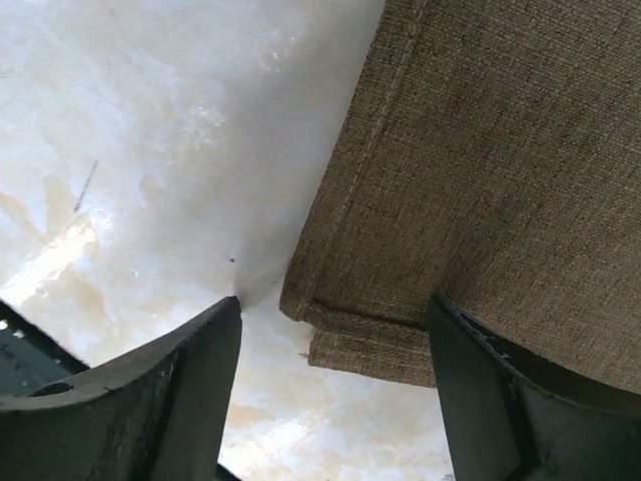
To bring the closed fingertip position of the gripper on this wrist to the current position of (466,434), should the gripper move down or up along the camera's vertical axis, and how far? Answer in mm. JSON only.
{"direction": "down", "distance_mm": 25}

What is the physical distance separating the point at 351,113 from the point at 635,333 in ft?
0.426

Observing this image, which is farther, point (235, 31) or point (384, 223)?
point (384, 223)

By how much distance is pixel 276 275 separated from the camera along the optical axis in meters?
0.147

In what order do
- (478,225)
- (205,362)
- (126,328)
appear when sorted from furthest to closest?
1. (126,328)
2. (478,225)
3. (205,362)

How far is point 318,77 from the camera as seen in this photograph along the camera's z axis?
0.117 meters

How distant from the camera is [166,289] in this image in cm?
15.2

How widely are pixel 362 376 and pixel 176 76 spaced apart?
0.121m

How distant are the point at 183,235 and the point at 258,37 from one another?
0.065 m

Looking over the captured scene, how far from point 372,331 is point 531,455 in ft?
0.281

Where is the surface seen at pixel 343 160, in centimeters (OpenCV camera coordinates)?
(0.7, -2.3, 12.4)

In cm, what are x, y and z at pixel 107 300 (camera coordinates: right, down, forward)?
(-7.4, 2.1, 15.6)

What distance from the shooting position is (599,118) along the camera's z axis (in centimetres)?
11.6

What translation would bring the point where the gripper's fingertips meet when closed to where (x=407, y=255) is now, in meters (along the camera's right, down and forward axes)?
(0.023, -0.017, -0.010)

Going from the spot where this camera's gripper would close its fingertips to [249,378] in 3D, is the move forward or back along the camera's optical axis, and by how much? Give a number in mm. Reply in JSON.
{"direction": "forward", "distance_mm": 22}

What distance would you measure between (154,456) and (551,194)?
0.123 metres

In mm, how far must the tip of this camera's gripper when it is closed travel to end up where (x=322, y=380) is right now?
39

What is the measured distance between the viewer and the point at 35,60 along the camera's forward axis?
0.391ft

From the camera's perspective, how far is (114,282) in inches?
5.98

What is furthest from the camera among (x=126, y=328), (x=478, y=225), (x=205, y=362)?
(x=126, y=328)

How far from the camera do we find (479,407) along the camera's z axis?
0.298 ft

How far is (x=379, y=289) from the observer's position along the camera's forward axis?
0.145 meters

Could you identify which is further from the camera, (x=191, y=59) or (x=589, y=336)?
(x=589, y=336)

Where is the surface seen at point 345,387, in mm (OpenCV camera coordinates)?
(10, 58, 170)

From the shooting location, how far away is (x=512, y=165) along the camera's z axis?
0.124 metres

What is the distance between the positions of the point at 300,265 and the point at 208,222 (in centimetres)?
3.2

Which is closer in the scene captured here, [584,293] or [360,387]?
[584,293]
